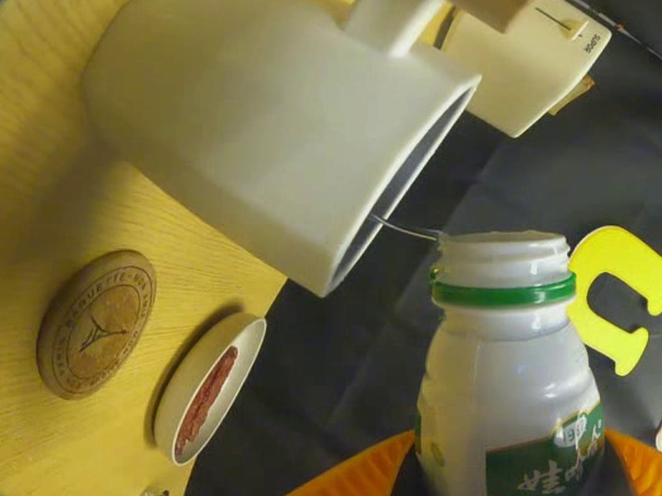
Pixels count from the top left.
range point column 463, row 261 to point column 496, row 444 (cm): 5.3
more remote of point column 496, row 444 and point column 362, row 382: point column 362, row 382
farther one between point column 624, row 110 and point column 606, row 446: point column 624, row 110
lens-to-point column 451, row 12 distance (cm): 43.0
